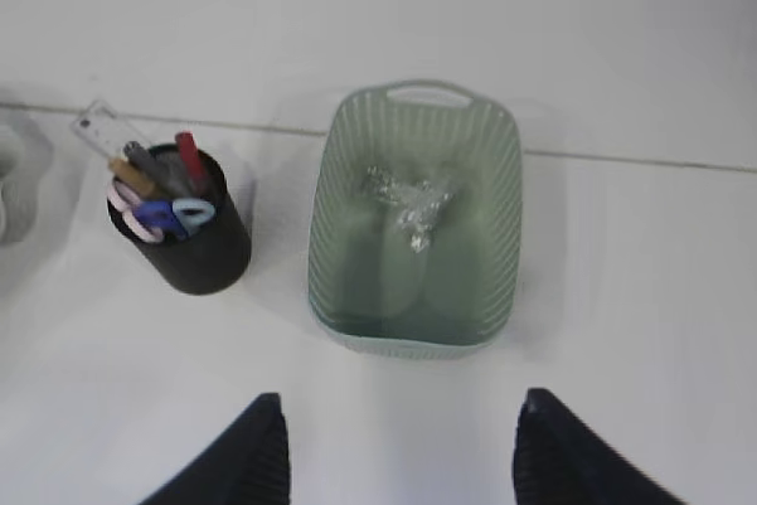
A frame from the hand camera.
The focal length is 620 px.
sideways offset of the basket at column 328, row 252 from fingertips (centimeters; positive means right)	-4.9
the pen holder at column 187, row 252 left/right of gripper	left
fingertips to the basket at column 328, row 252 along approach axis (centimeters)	35.2
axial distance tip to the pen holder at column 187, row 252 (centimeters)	31.0
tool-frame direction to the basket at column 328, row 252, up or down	down
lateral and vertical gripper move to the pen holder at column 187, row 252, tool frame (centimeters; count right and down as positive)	[-14.4, 9.1]
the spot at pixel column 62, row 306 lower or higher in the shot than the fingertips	higher
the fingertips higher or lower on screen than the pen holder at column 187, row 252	lower
